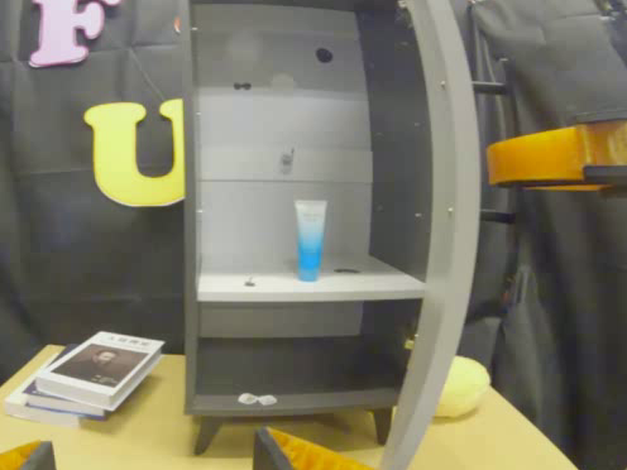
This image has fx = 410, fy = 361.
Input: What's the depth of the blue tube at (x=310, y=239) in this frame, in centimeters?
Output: 64.8
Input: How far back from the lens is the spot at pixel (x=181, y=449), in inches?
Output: 24.4
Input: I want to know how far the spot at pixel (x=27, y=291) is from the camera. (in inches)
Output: 36.3
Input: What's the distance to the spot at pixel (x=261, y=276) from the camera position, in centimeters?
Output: 67.5
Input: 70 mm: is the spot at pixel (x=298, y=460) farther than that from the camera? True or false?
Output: True.
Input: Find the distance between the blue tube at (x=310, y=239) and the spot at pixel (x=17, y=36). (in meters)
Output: 1.070
